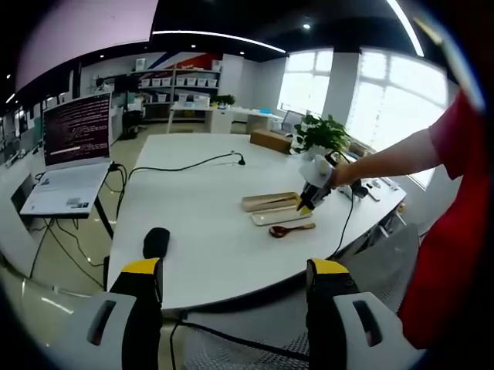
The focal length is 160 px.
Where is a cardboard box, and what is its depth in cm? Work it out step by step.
Position in the image: (272, 140)
Edges: (251, 133), (290, 146)
Apparent span = sqrt((290 - 251)^2 + (146 - 133)^2) = 41 px
Actual span ≈ 30.1 cm
Depth = focal length * actual span / apparent span = 160 * 30.1 / 41 = 117.5 cm
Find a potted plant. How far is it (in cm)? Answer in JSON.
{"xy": [321, 136], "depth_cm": 105.0}
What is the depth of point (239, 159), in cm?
88.8
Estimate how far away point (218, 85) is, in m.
4.949
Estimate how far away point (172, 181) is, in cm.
60.9
